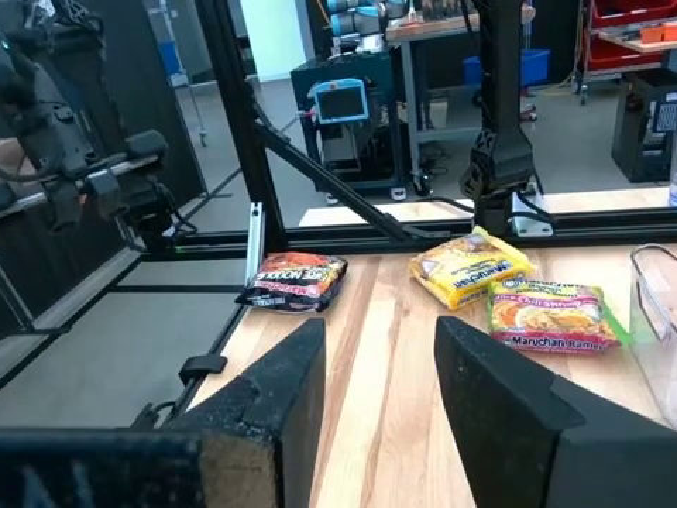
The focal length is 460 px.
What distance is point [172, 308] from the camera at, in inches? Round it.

87 inches

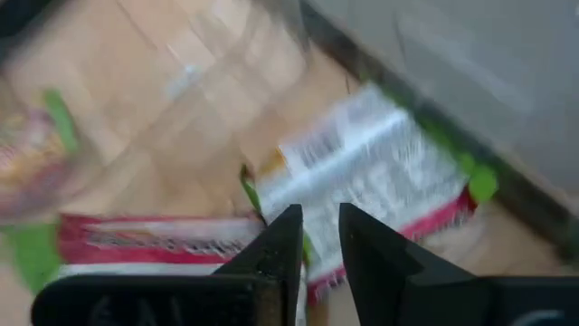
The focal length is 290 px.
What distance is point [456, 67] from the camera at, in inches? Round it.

8 inches

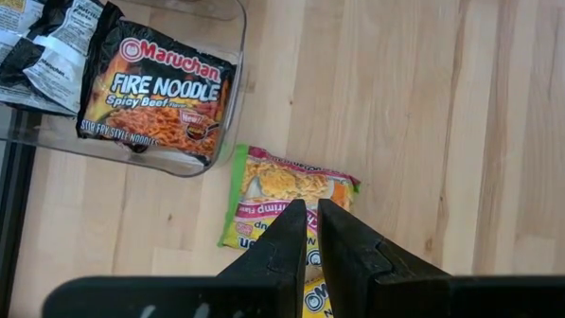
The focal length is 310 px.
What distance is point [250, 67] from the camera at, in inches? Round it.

15 inches

